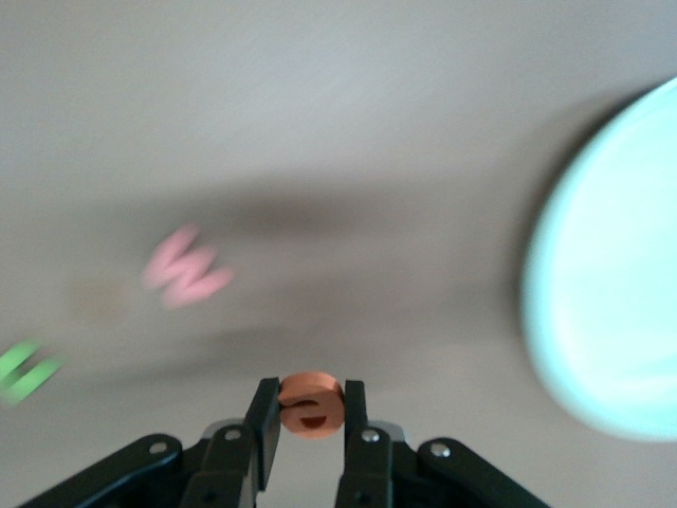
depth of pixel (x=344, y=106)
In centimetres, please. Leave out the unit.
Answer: 19.5
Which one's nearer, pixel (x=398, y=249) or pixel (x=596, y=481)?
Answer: pixel (x=398, y=249)
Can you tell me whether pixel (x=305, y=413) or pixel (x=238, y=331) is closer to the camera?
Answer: pixel (x=305, y=413)
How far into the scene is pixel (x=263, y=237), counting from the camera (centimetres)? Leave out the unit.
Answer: 20.8
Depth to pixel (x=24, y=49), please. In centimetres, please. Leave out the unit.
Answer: 17.9
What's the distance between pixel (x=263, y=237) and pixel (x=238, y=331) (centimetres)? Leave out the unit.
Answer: 5.4
